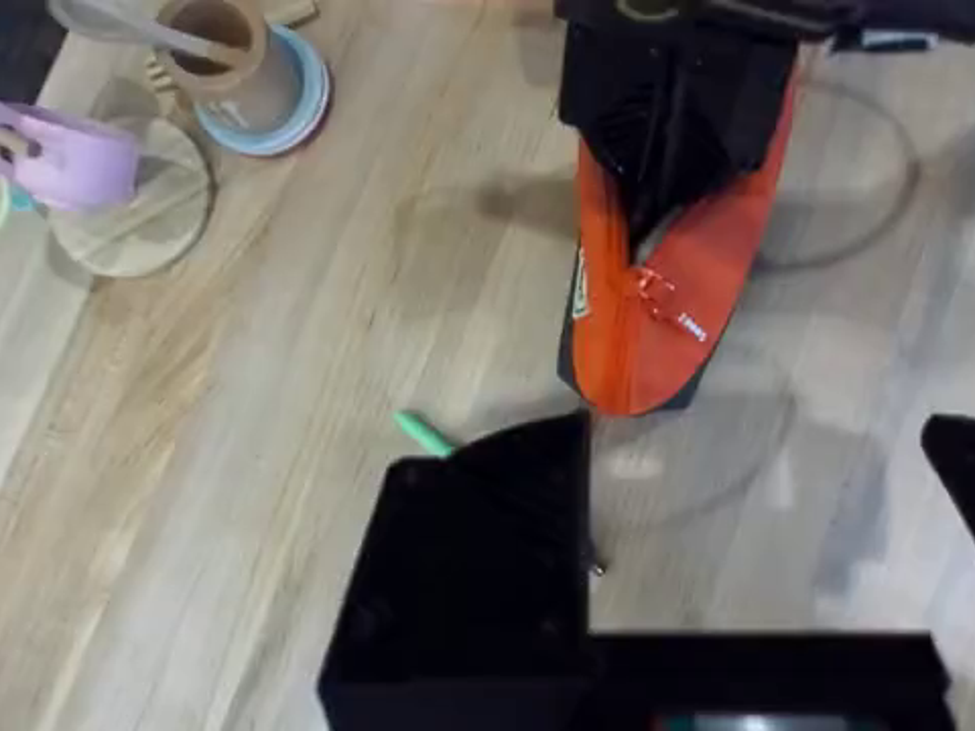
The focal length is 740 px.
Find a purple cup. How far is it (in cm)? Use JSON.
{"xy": [49, 151], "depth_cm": 33.4}
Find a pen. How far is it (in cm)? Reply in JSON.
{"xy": [425, 431], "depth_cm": 41.4}
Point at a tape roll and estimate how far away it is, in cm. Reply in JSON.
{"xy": [254, 84], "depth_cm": 39.7}
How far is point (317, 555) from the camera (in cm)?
41.8
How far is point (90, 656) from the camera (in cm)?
42.1
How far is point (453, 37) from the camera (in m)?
0.451
